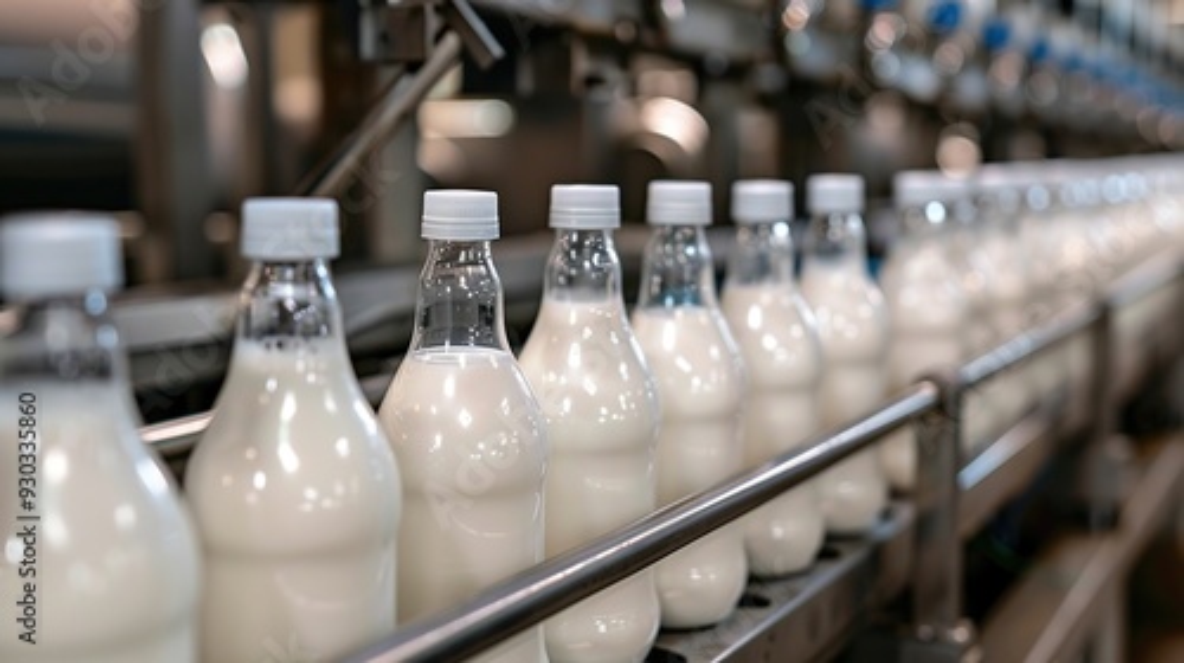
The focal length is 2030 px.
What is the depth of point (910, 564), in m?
1.317
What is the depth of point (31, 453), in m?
0.720
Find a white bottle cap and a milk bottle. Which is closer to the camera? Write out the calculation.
White bottle cap: at (290, 228), depth ≈ 77.2 cm
Milk bottle: at (690, 396), depth ≈ 105.0 cm
Depths: 77.2 < 105.0
Closer to the camera: white bottle cap
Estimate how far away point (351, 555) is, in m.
0.793
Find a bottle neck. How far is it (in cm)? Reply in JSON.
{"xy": [460, 299], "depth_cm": 90.2}
